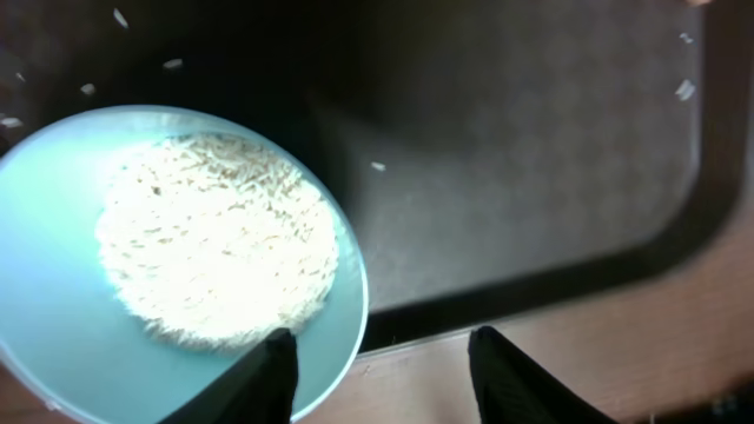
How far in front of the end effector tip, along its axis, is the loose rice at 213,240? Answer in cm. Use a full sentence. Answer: Depth-wise, along the approach, the loose rice at 213,240 lies in front of the fingers by 6.4 centimeters.
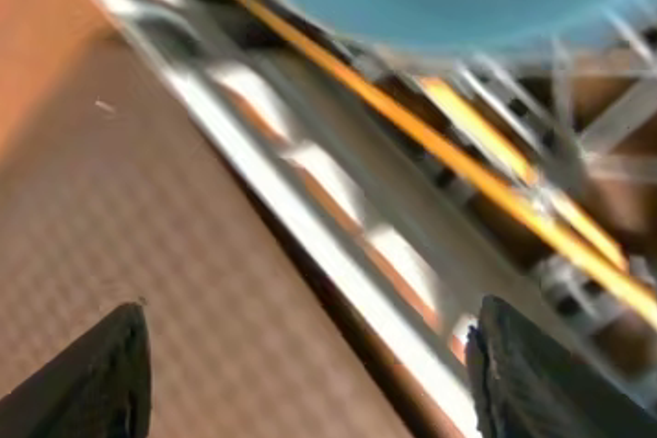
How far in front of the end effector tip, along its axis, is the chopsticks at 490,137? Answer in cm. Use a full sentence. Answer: Depth-wise, along the approach, the chopsticks at 490,137 lies in front of the fingers by 13.8 centimeters.
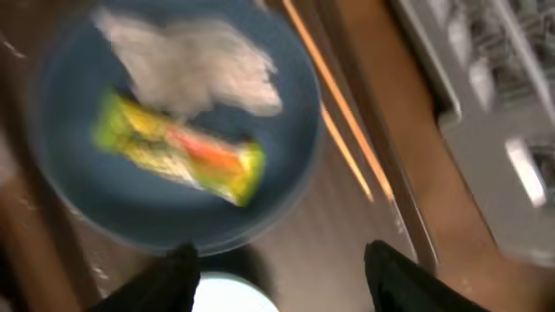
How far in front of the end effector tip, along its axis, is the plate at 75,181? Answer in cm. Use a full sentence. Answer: Depth-wise, along the approach, the plate at 75,181 lies in front of the fingers by 9.6 centimeters.
